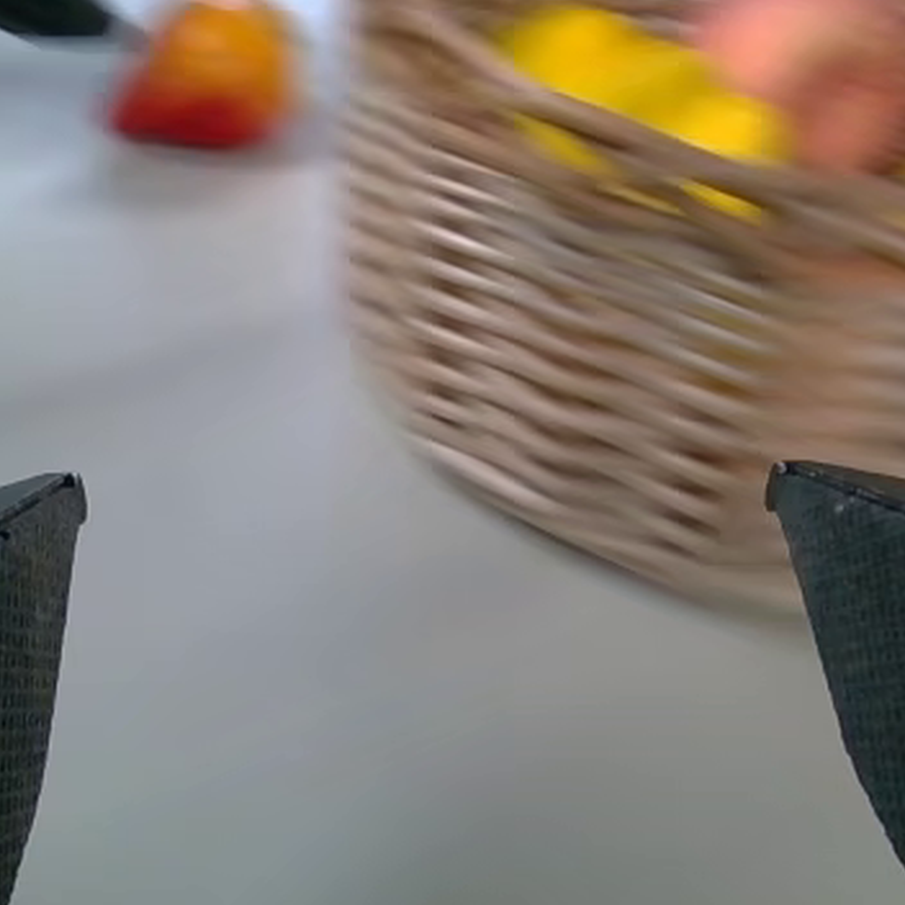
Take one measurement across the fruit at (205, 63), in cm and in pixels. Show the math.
Physical size: about 4.7 cm
Opposite edges: (142, 56), (292, 74)
Apparent size = sqrt((292 - 142)^2 + (74 - 56)^2) = 151 px
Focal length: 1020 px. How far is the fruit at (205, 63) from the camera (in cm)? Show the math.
Depth = focal length * physical size / apparent size = 1020 * 4.7 / 151 = 31.7 cm
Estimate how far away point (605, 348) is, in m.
0.177
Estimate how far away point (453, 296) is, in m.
0.198
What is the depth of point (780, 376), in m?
0.165
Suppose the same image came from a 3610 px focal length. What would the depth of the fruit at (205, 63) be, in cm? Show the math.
Depth = focal length * physical size / apparent size = 3610 * 4.7 / 151 = 112.4 cm
